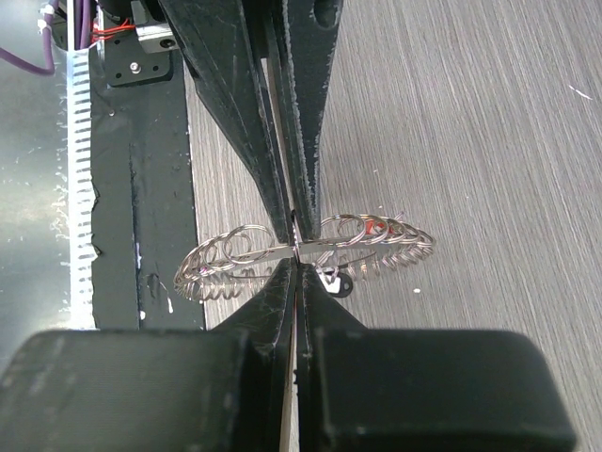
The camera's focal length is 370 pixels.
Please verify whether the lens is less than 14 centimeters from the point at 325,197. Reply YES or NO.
NO.
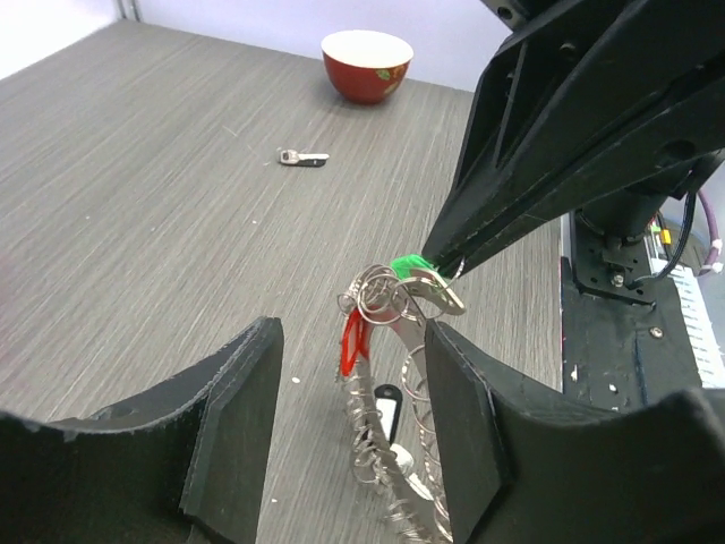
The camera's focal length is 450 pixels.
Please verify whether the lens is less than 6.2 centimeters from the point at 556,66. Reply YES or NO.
NO.
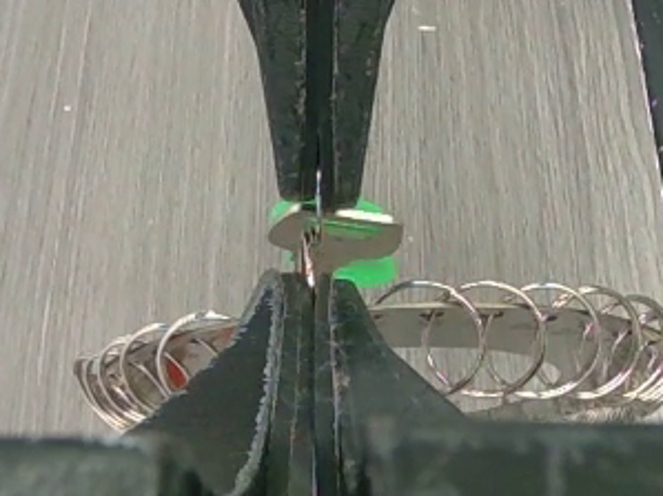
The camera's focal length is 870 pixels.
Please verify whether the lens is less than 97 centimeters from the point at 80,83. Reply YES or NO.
YES.
